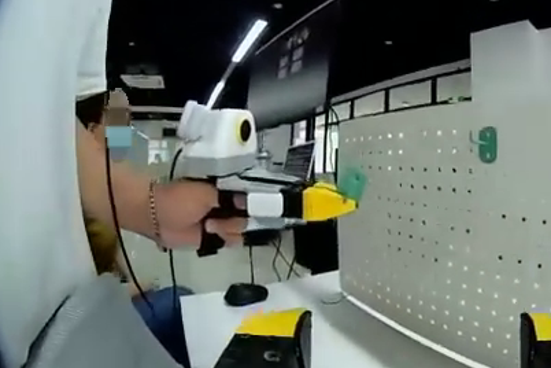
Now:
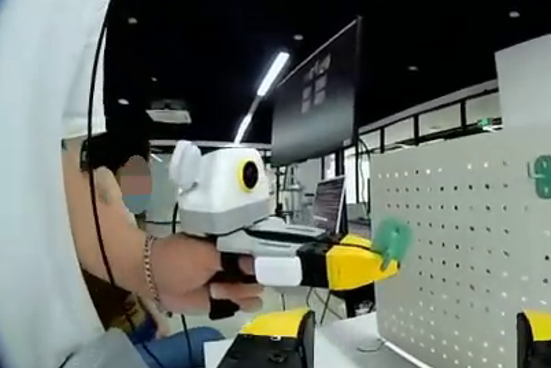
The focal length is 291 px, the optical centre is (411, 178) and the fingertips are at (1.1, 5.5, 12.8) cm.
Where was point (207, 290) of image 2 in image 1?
[202, 225]
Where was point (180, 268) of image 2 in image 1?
[182, 205]
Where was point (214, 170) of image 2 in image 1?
[219, 124]
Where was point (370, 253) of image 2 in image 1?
[336, 193]
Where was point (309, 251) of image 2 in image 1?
[289, 190]
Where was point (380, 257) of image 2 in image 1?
[342, 196]
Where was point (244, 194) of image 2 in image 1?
[240, 145]
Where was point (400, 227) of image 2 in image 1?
[360, 176]
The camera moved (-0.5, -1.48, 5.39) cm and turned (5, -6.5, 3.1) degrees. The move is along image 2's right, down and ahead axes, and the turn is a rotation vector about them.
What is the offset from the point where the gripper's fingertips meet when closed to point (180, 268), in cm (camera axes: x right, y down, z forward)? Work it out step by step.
Match in image 1: (182, 205)
Lens distortion: large, but it mostly cancels out here
Corrected for the turn = (182, 205) rotated by (-5, 6.5, -3.1) degrees = (231, 239)
Shift in x = 231 - 180 = 51 px
Pixels from centre = 231 - 411 = -180 px
Depth = (focal length * move right - pixels from centre * move ahead) / shift = (291 * (-0.5) - (-180) * 5.39) / 51 = (-145.5 - (-970.2)) / 51 = 824.7 / 51 = 16.2 cm
Right of the camera: about -17.7 cm
Down from the camera: about 6.9 cm
From the fingertips = (right, down, depth) - fingertips = (-17.7, 6.9, 16.2) - (1.1, 5.5, 12.8) = (-18.8, 1.4, 3.4) cm
Between the fingers? no
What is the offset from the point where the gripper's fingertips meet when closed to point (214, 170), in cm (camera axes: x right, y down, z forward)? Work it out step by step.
Match in image 1: (219, 124)
Lens distortion: too large to triangulate
Estimated depth: about 18.2 cm
Right of the camera: about -14.8 cm
Down from the camera: about -0.6 cm
From the fingertips = (right, down, depth) - fingertips = (-14.8, -0.6, 18.2) - (1.1, 5.5, 12.8) = (-15.9, -6.1, 5.4) cm
Between the fingers? no
